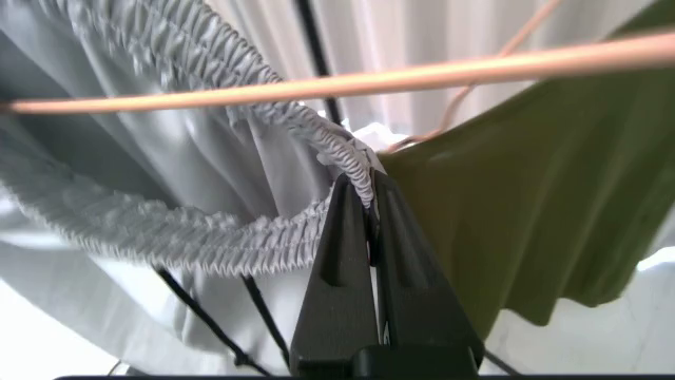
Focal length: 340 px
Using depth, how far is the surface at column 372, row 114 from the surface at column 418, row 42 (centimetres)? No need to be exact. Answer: About 56 cm
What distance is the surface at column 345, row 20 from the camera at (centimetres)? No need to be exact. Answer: About 137 cm
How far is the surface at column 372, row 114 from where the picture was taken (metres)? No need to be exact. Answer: About 1.69 m
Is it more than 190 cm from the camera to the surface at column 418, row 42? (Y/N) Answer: N
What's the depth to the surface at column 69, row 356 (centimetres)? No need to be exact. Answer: About 129 cm
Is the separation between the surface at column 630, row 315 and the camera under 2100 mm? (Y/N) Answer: Y
